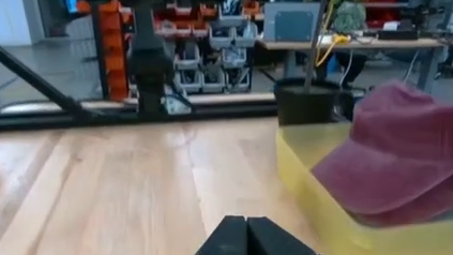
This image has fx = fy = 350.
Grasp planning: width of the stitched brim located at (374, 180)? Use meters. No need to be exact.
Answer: Roughly 0.06 meters
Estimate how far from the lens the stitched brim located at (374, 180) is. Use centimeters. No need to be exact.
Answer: Roughly 36 centimeters
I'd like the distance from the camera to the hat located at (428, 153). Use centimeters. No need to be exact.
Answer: Roughly 35 centimeters
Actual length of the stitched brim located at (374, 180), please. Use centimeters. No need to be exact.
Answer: Roughly 12 centimeters
